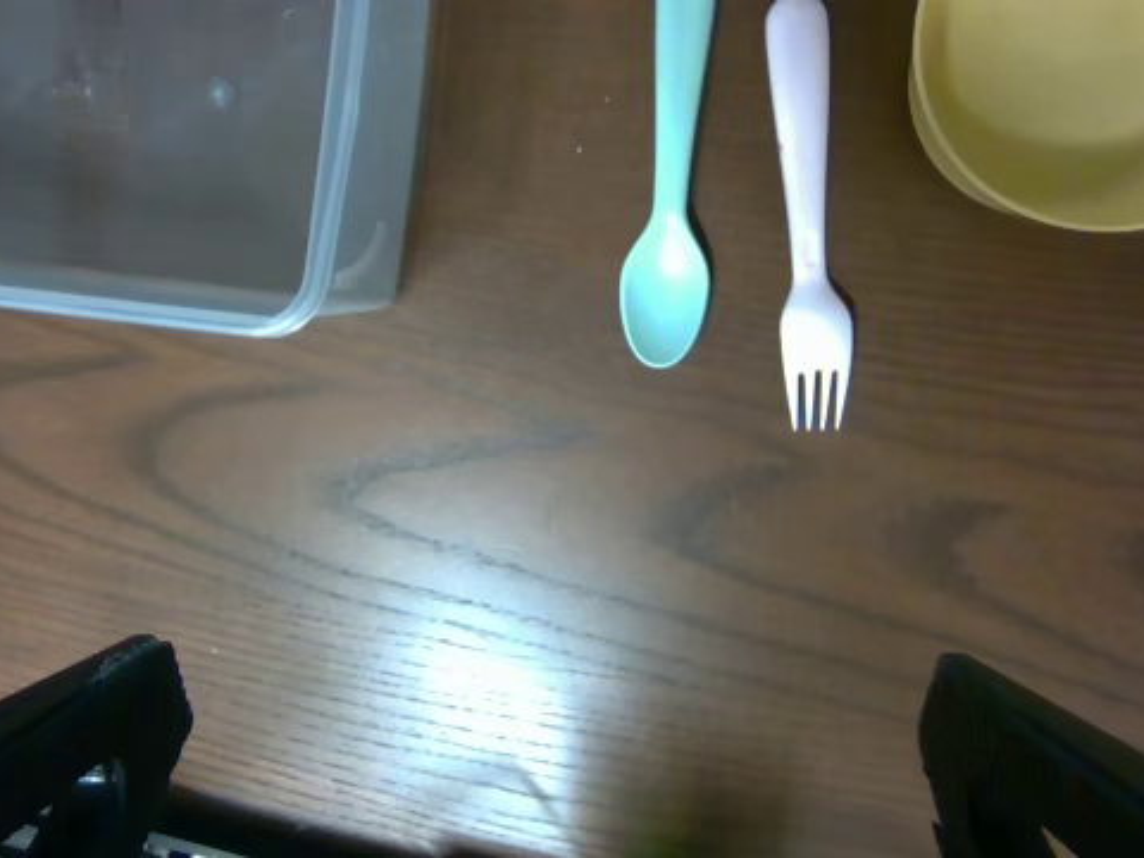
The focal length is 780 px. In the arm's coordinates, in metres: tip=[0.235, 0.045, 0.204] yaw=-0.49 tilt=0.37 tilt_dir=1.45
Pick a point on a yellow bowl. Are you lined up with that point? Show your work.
Yellow bowl: pixel (1107, 110)
Spot straight below the gripper: (620, 468)
Error right in the image ≈ 0.168 m
Error up in the image ≈ 0.131 m
Image right, in the arm's axes = (cos(yaw), sin(yaw)) = (cos(-0.49), sin(-0.49)) = (0.882, -0.471)
Image up, in the arm's axes = (-sin(yaw), cos(yaw)) = (0.471, 0.882)
Move = error right * image right + error up * image up = 0.168 * (0.882, -0.471) + 0.131 * (0.471, 0.882) = (0.210, 0.036) m
Goal = tip + move = (0.235, 0.045) + (0.210, 0.036) = (0.445, 0.081) m
Distance to move = sqrt(0.210^2 + 0.036^2) = 0.213 m
Lined up (within 0.02 m)? 0.213 >= 0.02, so no
